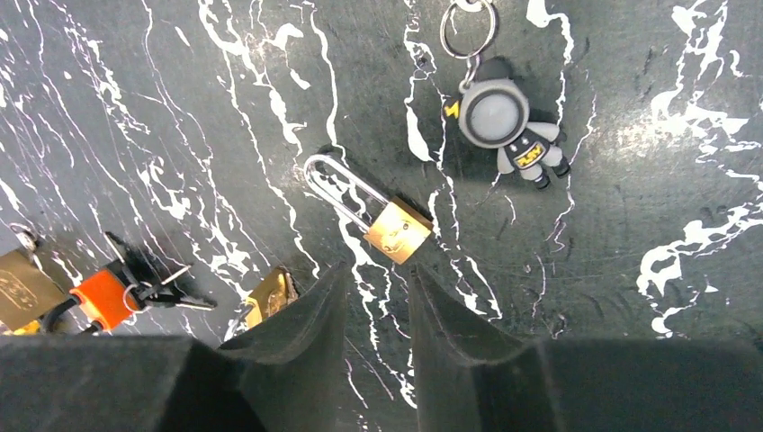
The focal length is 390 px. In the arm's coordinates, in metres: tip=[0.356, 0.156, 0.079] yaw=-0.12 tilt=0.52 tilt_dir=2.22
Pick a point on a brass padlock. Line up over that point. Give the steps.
Brass padlock: at (398, 231)
Where the gripper would land: (408, 201)
Offset right in the image ~ -0.003 m
Offset up in the image ~ -0.014 m
Image right, in the arm's axes = (cos(yaw), sin(yaw)) = (cos(-0.12), sin(-0.12)) = (0.993, -0.120)
Image up, in the arm's axes = (-sin(yaw), cos(yaw)) = (0.120, 0.993)
Move = offset right * image right + offset up * image up = -0.003 * (0.993, -0.120) + (-0.014) * (0.120, 0.993) = (-0.005, -0.014) m
New position = tip + move = (0.356, 0.156) + (-0.005, -0.014) = (0.351, 0.142) m
Length of the move = sqrt((-0.005)**2 + (-0.014)**2) = 0.015 m
Lined up to begin with (within 0.02 m)? 0.015 < 0.02, so yes
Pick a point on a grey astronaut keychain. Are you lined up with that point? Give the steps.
Grey astronaut keychain: at (508, 121)
Where the gripper would land: (408, 201)
Offset right in the image ~ 0.043 m
Offset up in the image ~ 0.046 m
Image right, in the arm's axes = (cos(yaw), sin(yaw)) = (cos(-0.12), sin(-0.12)) = (0.993, -0.120)
Image up, in the arm's axes = (-sin(yaw), cos(yaw)) = (0.120, 0.993)
Move = offset right * image right + offset up * image up = 0.043 * (0.993, -0.120) + 0.046 * (0.120, 0.993) = (0.048, 0.041) m
New position = tip + move = (0.356, 0.156) + (0.048, 0.041) = (0.404, 0.197) m
Length of the move = sqrt(0.048**2 + 0.041**2) = 0.063 m
Lined up (within 0.02 m)? 0.063 >= 0.02, so no
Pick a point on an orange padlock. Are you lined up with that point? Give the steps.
Orange padlock: at (108, 294)
Where the gripper would land: (408, 201)
Offset right in the image ~ -0.235 m
Offset up in the image ~ -0.110 m
Image right, in the arm's axes = (cos(yaw), sin(yaw)) = (cos(-0.12), sin(-0.12)) = (0.993, -0.120)
Image up, in the arm's axes = (-sin(yaw), cos(yaw)) = (0.120, 0.993)
Move = offset right * image right + offset up * image up = -0.235 * (0.993, -0.120) + (-0.110) * (0.120, 0.993) = (-0.247, -0.081) m
New position = tip + move = (0.356, 0.156) + (-0.247, -0.081) = (0.109, 0.075) m
Length of the move = sqrt((-0.247)**2 + (-0.081)**2) = 0.260 m
Lined up (within 0.02 m)? 0.260 >= 0.02, so no
